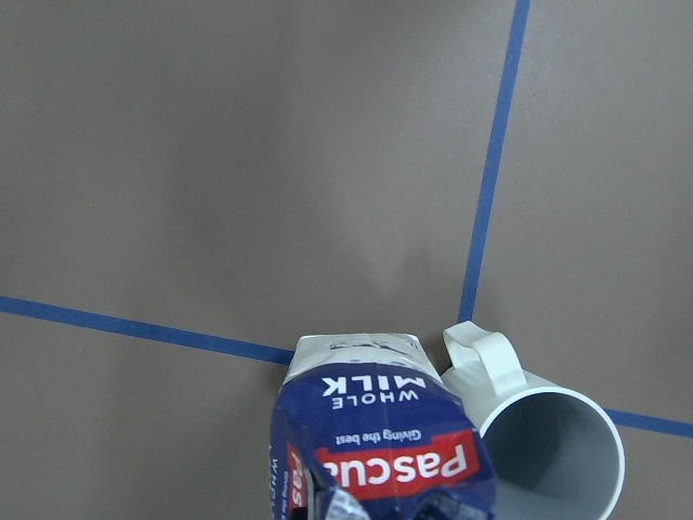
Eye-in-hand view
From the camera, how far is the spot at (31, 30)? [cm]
31.1 cm.

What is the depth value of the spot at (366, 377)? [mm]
182 mm.

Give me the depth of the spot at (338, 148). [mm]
329 mm.

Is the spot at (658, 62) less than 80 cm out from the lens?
Yep.

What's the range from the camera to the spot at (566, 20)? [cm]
34.0 cm.

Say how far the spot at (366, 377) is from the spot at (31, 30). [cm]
30.3 cm.

